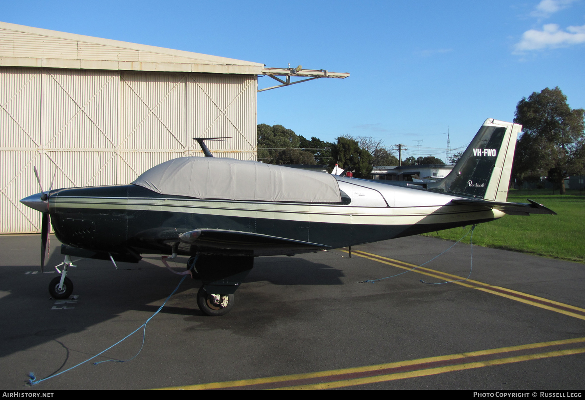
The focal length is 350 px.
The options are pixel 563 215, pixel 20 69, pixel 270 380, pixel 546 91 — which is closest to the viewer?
pixel 270 380

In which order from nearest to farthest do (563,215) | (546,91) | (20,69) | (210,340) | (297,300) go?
1. (210,340)
2. (297,300)
3. (20,69)
4. (563,215)
5. (546,91)

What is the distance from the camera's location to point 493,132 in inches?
301

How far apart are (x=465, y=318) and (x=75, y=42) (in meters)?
17.7

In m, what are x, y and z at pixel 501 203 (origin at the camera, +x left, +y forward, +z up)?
(-3.87, 6.45, -0.07)

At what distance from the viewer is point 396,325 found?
16.5 feet

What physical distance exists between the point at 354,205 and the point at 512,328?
2970 mm

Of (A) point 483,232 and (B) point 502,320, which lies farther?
(A) point 483,232

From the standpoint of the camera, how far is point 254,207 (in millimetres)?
5680

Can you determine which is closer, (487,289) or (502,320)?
(502,320)

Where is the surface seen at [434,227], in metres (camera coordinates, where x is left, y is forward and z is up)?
(-2.83, 6.93, -0.54)

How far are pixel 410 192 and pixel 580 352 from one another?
3.56 m

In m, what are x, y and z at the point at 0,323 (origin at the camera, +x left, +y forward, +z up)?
(4.17, 4.98, -1.77)

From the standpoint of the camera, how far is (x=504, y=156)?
7.63 meters

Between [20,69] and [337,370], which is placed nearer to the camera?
[337,370]

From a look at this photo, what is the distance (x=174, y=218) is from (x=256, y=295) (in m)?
2.22

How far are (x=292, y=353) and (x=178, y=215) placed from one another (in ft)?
8.88

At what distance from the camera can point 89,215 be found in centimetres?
539

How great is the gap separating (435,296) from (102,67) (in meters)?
15.3

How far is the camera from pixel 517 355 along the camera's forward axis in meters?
4.10

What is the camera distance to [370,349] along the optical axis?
14.0 ft

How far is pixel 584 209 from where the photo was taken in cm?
2277

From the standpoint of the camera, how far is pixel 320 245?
5.20 metres
